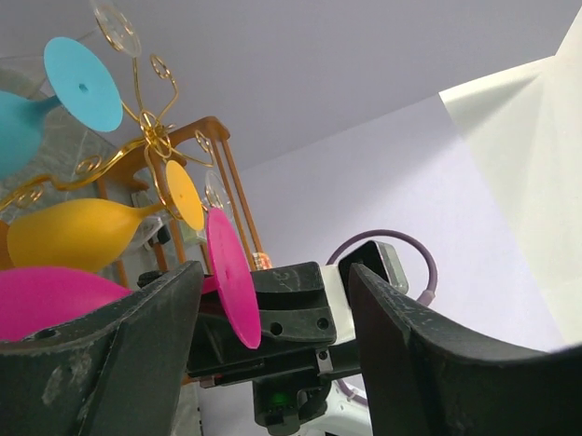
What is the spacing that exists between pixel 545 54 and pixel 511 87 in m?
0.115

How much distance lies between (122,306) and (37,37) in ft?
2.603

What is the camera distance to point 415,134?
1.047 metres

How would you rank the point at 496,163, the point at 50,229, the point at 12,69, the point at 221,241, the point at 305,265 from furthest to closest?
the point at 496,163 → the point at 12,69 → the point at 50,229 → the point at 305,265 → the point at 221,241

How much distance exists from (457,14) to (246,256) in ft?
2.398

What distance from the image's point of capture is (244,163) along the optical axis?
3.731ft

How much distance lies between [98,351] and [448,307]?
93.8cm

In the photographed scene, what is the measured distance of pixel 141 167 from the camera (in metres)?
0.816

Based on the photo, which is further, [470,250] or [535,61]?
[535,61]

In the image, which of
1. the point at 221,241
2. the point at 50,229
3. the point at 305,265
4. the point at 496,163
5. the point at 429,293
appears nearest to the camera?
the point at 221,241

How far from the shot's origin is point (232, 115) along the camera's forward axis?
37.31 inches

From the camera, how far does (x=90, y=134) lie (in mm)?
848

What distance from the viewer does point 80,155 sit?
0.785 metres

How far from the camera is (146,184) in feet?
3.104

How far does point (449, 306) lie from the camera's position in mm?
889

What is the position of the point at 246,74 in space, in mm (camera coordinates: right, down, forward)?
(-103, -334, 846)

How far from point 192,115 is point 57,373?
926 millimetres

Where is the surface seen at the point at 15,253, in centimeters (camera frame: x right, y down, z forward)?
(-25.7, 3.3, 33.6)

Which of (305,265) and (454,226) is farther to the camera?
(454,226)

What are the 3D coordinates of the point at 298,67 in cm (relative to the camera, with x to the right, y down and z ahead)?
(1.9, -35.7, 86.6)

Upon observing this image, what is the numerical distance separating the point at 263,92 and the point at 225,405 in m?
0.788

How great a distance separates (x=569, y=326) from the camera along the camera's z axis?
851 millimetres

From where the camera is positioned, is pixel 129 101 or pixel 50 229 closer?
pixel 50 229
